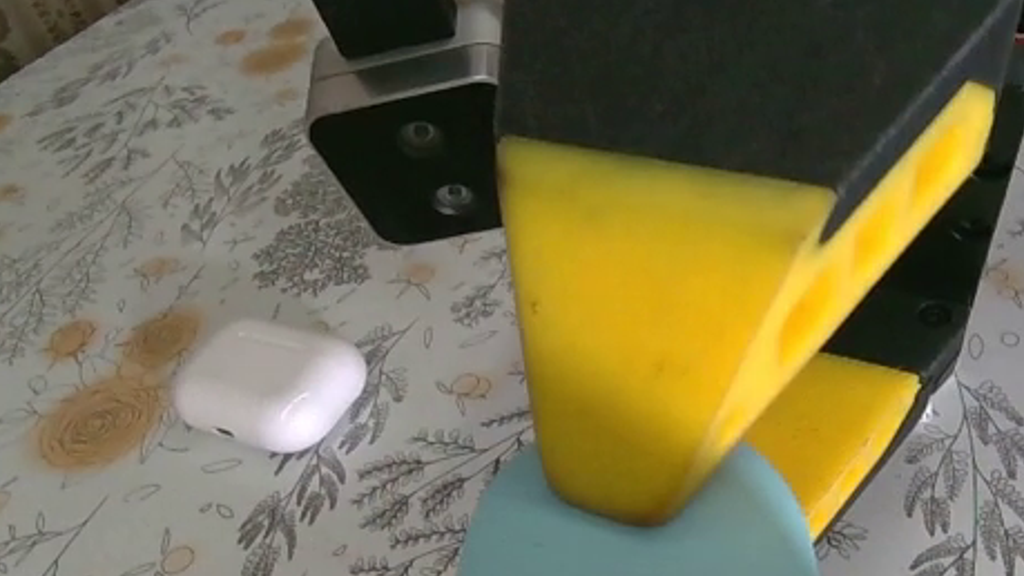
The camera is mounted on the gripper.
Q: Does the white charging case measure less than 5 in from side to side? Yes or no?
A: Yes
